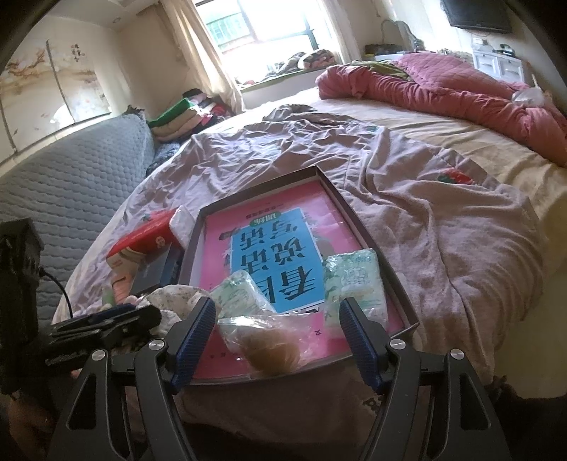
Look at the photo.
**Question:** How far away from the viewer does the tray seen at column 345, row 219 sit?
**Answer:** about 27.7 cm

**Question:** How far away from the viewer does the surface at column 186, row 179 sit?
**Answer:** about 67.1 cm

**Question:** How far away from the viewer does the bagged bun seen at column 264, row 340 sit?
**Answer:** about 14.8 cm

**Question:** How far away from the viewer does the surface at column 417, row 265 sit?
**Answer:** about 19.5 cm

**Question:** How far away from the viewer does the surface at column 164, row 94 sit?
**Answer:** about 204.4 cm

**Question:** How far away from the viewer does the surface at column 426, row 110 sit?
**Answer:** about 50.6 cm

